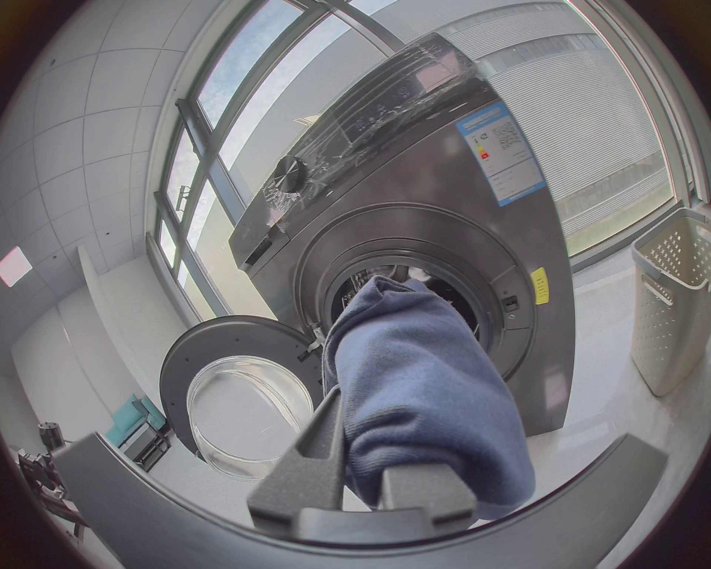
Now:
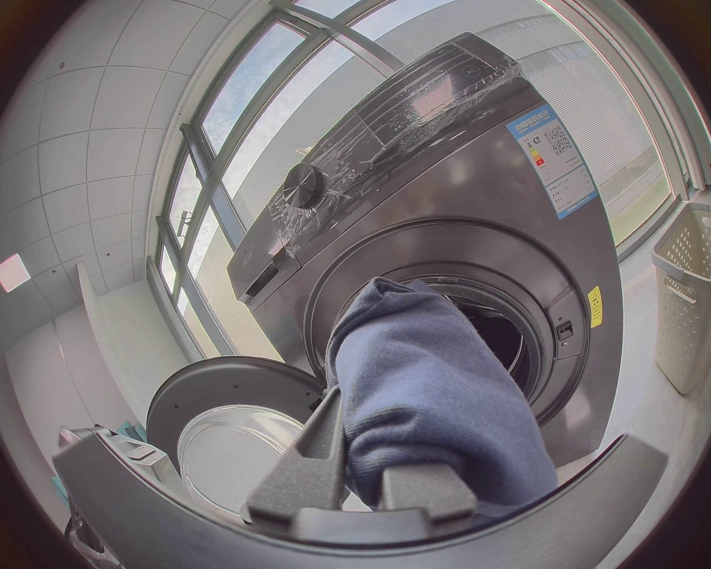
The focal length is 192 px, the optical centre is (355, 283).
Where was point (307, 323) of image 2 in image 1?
[297, 287]
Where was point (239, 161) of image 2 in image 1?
[236, 133]
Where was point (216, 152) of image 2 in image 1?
[212, 125]
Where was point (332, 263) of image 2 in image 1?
[315, 237]
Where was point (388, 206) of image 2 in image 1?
[357, 192]
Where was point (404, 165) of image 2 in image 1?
[370, 158]
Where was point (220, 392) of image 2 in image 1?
[224, 346]
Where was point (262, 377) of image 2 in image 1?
[259, 332]
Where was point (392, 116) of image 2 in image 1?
[359, 117]
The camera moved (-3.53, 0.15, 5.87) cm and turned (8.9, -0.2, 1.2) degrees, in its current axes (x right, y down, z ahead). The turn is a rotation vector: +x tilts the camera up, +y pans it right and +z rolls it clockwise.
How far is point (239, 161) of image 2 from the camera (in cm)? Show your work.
Same point in image 1: (236, 133)
Lens distortion: too large to triangulate
Depth by eye ≈ 122.2 cm
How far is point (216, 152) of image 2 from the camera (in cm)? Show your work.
Same point in image 1: (212, 125)
Lens distortion: too large to triangulate
Depth by eye ≈ 126.7 cm
